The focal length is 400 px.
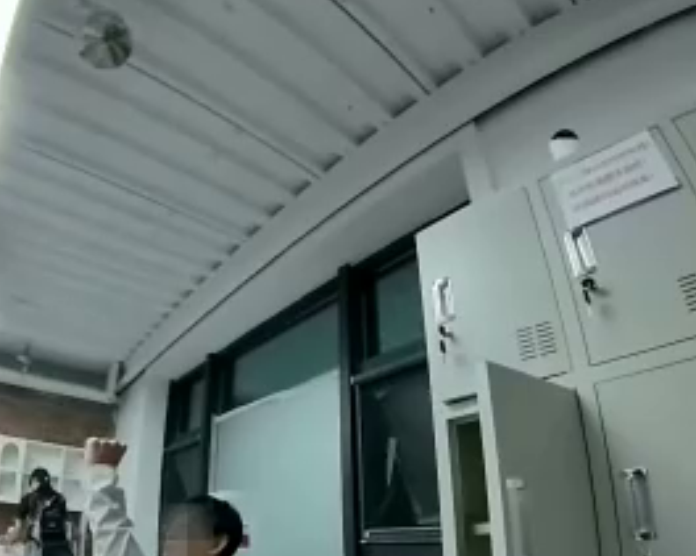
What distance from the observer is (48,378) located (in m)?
3.774

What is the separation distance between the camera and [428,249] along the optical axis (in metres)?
0.950

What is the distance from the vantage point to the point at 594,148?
739mm

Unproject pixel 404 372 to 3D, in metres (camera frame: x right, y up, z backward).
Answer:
(0.274, -0.451, -1.876)

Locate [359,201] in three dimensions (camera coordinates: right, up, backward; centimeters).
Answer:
(5.8, 39.0, -208.7)

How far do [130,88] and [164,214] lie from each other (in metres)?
0.859

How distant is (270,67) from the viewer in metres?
1.749

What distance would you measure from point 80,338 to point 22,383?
0.990 meters

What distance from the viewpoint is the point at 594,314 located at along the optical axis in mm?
604

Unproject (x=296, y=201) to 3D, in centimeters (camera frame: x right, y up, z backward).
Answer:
(-29.8, 44.8, -239.7)

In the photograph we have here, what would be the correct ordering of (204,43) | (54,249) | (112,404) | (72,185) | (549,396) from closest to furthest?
(549,396) → (204,43) → (72,185) → (54,249) → (112,404)

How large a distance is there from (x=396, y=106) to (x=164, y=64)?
1.046 metres

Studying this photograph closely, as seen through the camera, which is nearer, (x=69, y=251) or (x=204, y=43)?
(x=204, y=43)

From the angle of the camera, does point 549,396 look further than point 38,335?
No

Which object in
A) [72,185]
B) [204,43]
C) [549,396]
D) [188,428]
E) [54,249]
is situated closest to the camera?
[549,396]

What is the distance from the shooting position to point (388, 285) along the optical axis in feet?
7.691

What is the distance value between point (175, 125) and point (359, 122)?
88.9 cm

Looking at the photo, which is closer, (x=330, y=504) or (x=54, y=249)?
(x=330, y=504)

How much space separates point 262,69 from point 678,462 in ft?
6.425

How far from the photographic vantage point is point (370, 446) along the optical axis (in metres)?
1.844

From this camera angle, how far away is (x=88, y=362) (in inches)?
159.45

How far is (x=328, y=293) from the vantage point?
8.537ft

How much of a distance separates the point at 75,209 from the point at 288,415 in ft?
6.137
